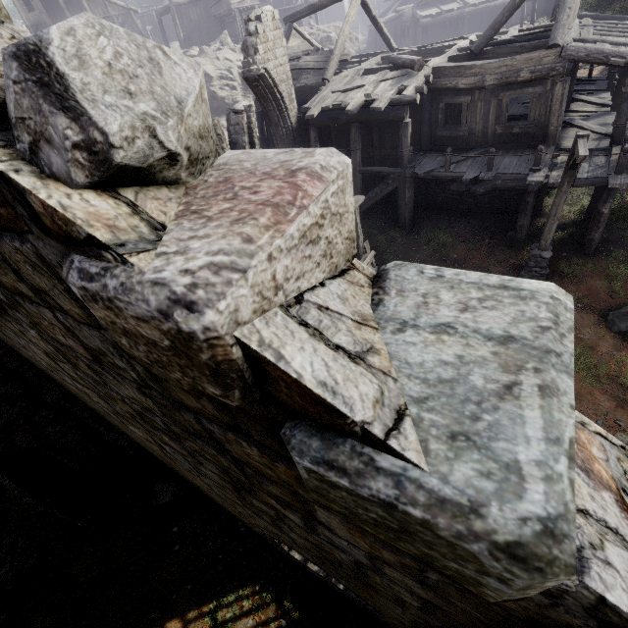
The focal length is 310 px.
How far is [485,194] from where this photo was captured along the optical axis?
14.5 meters

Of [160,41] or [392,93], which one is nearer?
[392,93]

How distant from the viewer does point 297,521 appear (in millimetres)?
2264

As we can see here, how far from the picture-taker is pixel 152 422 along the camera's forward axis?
2.46m

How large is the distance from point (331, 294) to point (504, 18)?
721 inches

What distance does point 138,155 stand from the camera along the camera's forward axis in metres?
0.93

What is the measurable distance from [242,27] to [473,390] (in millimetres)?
49003

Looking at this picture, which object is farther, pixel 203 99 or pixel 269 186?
pixel 203 99

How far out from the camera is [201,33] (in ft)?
128

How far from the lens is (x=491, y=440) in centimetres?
78

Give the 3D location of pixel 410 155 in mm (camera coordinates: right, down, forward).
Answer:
(4062, -6660, 13195)

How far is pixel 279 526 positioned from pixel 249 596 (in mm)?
5411

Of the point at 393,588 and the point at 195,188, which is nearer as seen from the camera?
the point at 195,188

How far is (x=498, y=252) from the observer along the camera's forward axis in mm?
12930

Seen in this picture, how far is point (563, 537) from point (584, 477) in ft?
1.82

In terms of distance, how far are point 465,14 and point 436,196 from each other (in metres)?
28.9

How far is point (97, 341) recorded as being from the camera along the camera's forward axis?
155cm

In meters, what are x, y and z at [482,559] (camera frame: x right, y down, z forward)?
(0.37, 0.54, 0.69)

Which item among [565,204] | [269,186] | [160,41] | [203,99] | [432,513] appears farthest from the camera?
[160,41]

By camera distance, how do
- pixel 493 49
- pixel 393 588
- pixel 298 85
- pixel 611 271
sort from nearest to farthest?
pixel 393 588, pixel 611 271, pixel 493 49, pixel 298 85

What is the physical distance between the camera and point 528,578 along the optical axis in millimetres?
629

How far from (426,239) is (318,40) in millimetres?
32189

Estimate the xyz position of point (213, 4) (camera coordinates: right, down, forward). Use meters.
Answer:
(-10.47, -32.23, 32.69)
